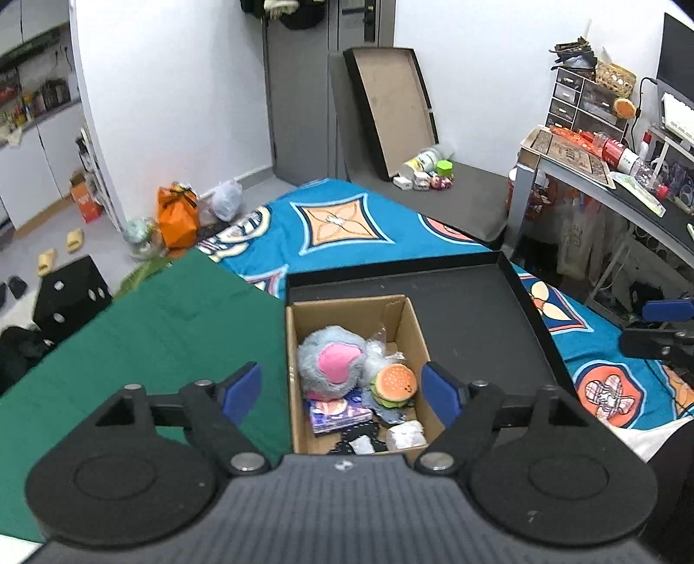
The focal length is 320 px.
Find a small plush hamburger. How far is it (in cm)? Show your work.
Location: (394, 384)
Edge pixels: (384, 367), (404, 406)
Size in the image = sqrt((404 - 384)**2 + (406 - 367)**2) = 44 px
True size ~ 5.1 cm
Depth = focal length * true size / size in the image = 320 * 5.1 / 44 = 37.1 cm
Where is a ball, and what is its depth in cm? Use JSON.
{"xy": [332, 362], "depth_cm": 35.3}
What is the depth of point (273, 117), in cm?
153.5
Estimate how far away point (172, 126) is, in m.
1.17
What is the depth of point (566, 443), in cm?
5.5
